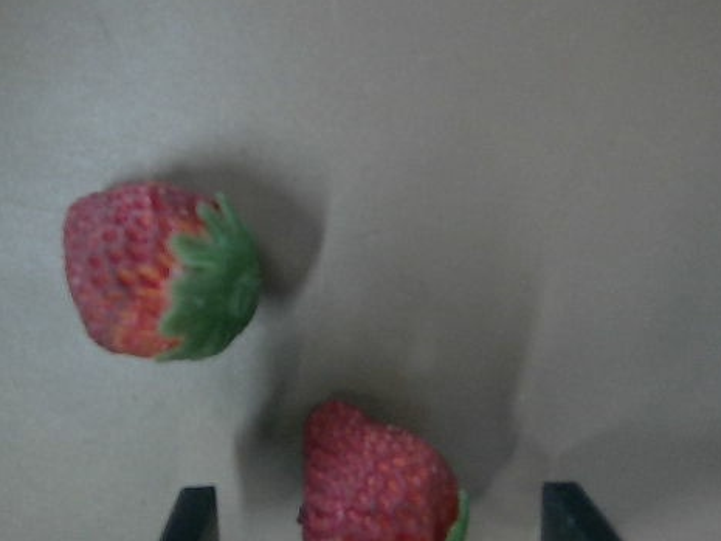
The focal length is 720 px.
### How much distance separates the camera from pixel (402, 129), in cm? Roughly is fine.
13 centimetres

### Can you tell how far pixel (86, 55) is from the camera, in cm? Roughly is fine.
13 centimetres

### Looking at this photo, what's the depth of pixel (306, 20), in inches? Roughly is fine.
5 inches

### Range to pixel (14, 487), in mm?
160 millimetres

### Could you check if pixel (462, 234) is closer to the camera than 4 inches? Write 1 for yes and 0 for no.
0

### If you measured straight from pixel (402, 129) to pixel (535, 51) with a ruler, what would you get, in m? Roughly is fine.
0.03 metres

